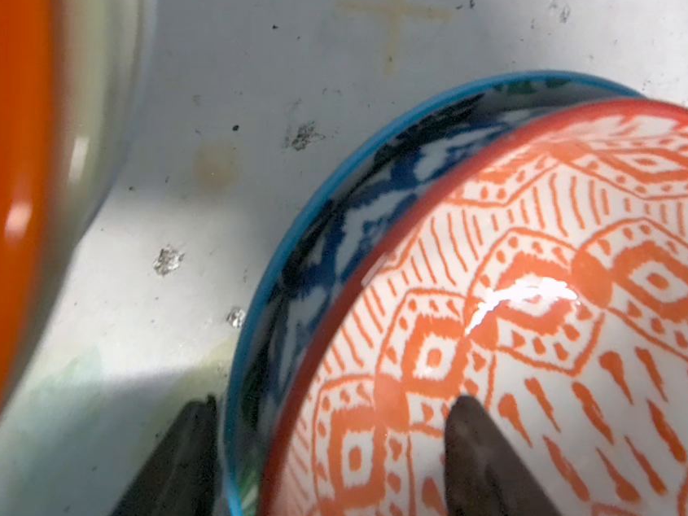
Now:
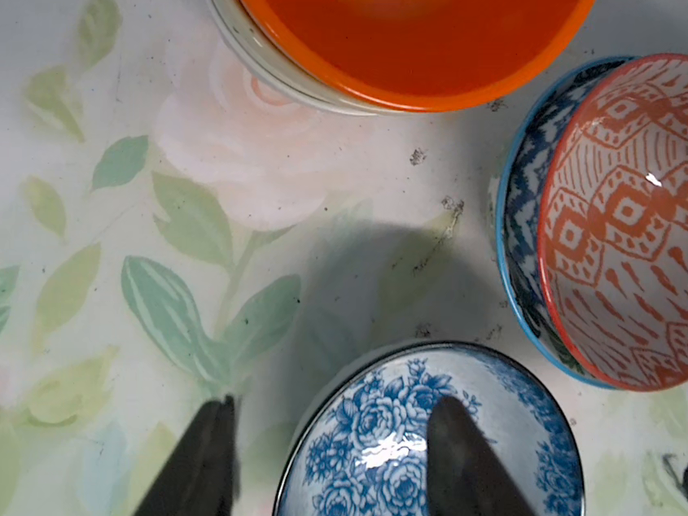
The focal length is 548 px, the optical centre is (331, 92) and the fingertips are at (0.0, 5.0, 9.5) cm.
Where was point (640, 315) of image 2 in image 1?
[553, 481]
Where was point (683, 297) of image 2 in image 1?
[623, 451]
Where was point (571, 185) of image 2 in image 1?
[430, 276]
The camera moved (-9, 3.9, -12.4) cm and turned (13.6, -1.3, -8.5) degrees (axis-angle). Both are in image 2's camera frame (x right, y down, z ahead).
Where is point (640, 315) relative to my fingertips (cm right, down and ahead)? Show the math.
In image 1: (553, 481)
Lens distortion: small
Without the rotation = (553, 481) rotated by (-13.6, 1.3, 8.5) degrees = (539, 769)
Disparity in y = 769 - 315 = 454 px
Pixels from centre = 769 - 92 = 677 px
Depth = (focal length * move down - pixels from centre * move ahead) / disparity = (548 * 3.9 - 677 * (-12.4)) / 454 = (2137.2 - (-8394.8)) / 454 = 10532 / 454 = 23.2 cm
Right of the camera ≈ 13.2 cm
Down from the camera ≈ 8.8 cm
From the fingertips = (right, down, depth) - fingertips = (13.2, 8.8, 23.2) - (0.0, 5.0, 9.5) = (13.2, 3.8, 13.7) cm
Between the fingers? no
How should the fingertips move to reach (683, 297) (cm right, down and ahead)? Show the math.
In image 1: (623, 451)
Lens distortion: small
Without the rotation = (623, 451) rotated by (-13.6, 1.3, 8.5) degrees = (629, 739)
Disparity in y = 739 - 297 = 442 px
Pixels from centre = 739 - 92 = 647 px
Depth = (focal length * move down - pixels from centre * move ahead) / disparity = (548 * 3.9 - 647 * (-12.4)) / 442 = (2137.2 - (-8022.8)) / 442 = 10160 / 442 = 23.0 cm
Right of the camera ≈ 14.8 cm
Down from the camera ≈ 8.0 cm
From the fingertips = (right, down, depth) - fingertips = (14.8, 8.0, 23.0) - (0.0, 5.0, 9.5) = (14.8, 3.0, 13.5) cm
Between the fingers? no
